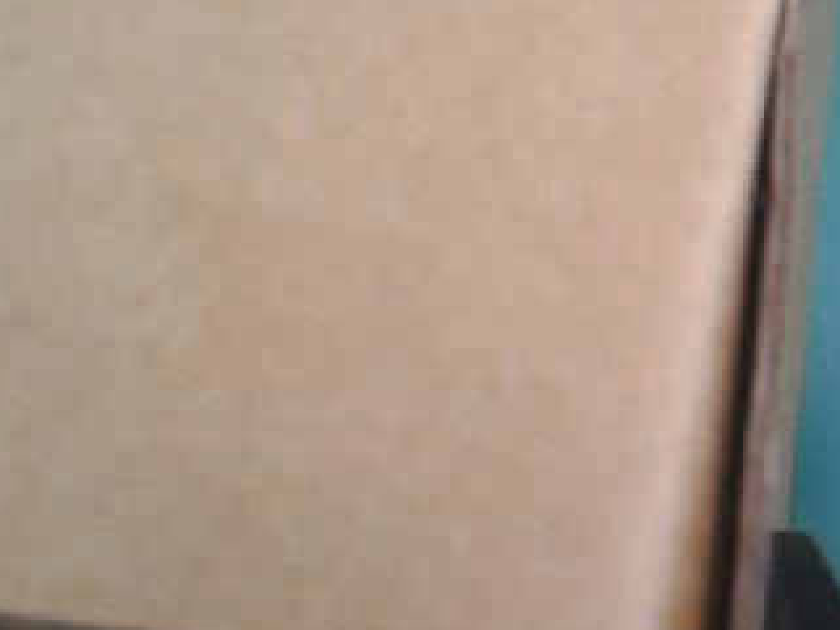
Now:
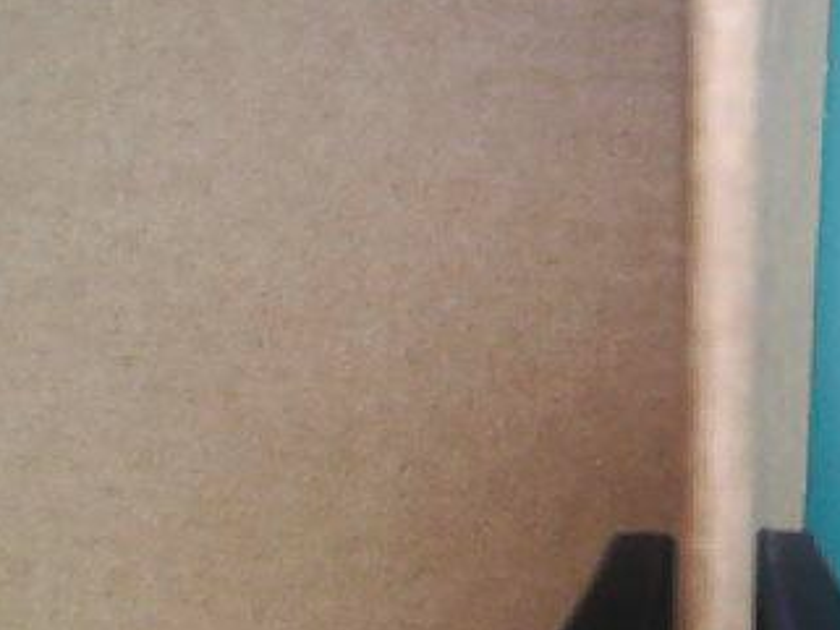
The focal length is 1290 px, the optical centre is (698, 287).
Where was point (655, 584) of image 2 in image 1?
on the gripper
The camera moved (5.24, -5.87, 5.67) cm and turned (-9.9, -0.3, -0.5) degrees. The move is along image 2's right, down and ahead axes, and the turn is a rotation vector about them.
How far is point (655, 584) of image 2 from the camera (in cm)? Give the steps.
Match in image 1: it moves with the camera, so can't triangulate
Depth by eye ~ 10.5 cm
